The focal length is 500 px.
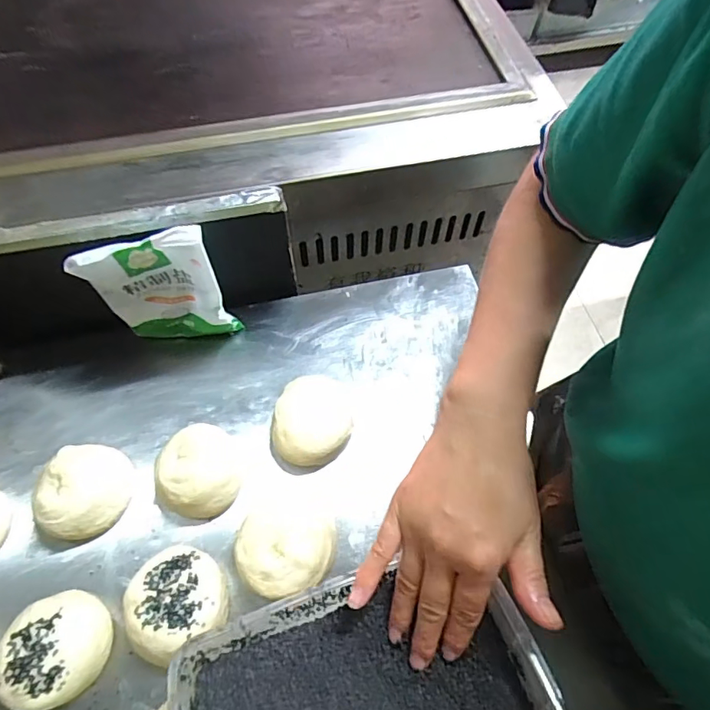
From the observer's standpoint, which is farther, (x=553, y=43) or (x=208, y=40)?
(x=553, y=43)

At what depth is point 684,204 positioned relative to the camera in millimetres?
217

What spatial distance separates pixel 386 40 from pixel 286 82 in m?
0.163

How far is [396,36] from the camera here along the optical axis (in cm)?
67.7

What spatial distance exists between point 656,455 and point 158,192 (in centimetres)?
52.1

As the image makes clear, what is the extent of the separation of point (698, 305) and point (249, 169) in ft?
1.535

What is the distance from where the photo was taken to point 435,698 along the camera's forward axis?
1.003ft

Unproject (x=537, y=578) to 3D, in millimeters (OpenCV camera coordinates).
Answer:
(102, 124, 277)

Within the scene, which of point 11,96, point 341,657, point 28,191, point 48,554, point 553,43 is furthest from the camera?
point 553,43

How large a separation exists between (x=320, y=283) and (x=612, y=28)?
2.063m

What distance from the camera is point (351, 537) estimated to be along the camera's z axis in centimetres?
44.2

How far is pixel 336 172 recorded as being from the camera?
551 millimetres

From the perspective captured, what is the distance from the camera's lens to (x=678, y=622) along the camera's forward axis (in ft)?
0.848

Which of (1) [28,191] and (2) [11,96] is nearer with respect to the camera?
(1) [28,191]

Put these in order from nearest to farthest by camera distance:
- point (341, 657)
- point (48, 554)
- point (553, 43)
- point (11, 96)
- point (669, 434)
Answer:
point (669, 434), point (341, 657), point (48, 554), point (11, 96), point (553, 43)

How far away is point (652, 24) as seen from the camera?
24.5cm

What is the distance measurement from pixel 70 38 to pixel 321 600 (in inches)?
30.56

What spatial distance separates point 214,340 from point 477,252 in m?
0.403

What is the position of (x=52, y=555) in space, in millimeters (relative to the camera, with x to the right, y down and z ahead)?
(-263, 174, 432)

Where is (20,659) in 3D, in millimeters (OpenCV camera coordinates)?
(-242, 220, 360)

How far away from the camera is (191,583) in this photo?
0.387 meters

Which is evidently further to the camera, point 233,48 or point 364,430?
point 233,48

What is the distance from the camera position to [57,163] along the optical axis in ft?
1.852
